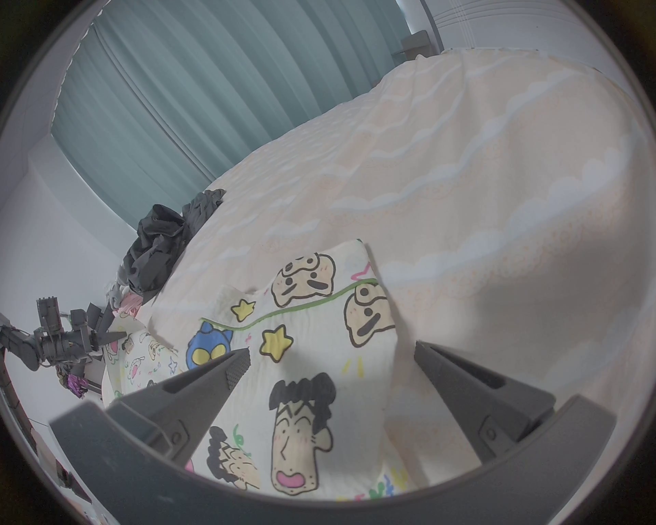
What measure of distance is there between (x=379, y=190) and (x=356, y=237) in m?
0.06

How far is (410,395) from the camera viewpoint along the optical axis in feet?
0.21

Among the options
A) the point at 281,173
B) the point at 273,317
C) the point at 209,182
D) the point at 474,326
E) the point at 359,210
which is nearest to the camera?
the point at 474,326

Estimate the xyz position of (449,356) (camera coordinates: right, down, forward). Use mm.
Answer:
(51, 39, 60)

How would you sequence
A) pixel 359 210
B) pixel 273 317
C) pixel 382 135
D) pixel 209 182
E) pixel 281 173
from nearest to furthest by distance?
pixel 273 317 < pixel 359 210 < pixel 382 135 < pixel 281 173 < pixel 209 182

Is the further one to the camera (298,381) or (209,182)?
(209,182)

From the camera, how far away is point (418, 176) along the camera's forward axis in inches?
5.26

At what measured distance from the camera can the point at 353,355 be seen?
8.0 cm

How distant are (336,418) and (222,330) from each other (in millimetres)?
95

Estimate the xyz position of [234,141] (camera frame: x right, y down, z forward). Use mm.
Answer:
(-664, -868, 1024)

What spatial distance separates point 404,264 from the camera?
0.10 meters

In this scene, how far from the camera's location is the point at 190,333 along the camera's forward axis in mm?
175

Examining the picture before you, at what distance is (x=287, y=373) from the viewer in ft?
0.29

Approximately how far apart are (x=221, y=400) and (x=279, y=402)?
0.03m

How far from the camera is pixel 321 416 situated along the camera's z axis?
64 millimetres

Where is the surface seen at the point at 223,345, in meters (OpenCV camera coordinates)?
(-0.071, 0.057, 0.104)

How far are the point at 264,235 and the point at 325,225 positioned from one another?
0.269ft

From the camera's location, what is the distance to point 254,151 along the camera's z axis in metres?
0.84

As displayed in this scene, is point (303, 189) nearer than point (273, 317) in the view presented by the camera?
No

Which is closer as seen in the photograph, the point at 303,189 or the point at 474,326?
the point at 474,326

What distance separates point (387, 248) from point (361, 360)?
0.234 feet

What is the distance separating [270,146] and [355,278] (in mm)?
880

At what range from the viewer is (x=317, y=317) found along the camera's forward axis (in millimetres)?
102
